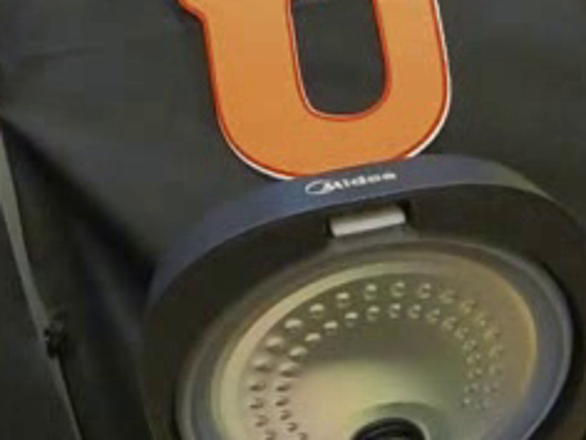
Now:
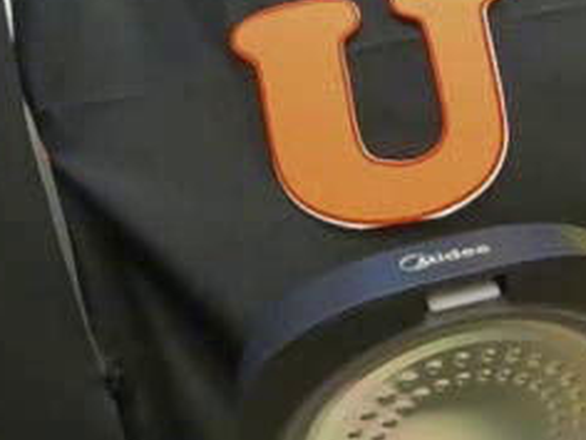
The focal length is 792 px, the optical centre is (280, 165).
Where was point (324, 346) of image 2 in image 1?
[229, 270]
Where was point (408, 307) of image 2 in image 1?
[312, 231]
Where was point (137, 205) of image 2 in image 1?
[81, 157]
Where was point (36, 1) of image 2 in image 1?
out of view
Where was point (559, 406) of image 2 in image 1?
[475, 347]
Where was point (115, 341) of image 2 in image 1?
[57, 297]
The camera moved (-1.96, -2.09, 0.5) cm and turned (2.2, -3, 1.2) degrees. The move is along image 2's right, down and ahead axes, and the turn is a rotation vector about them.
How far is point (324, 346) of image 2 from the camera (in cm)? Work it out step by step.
Same point in image 1: (229, 270)
Lens distortion: too large to triangulate
Depth ≈ 29.7 cm
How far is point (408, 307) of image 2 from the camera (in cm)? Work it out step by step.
Same point in image 1: (312, 231)
Lens distortion: too large to triangulate
Depth ≈ 29.3 cm
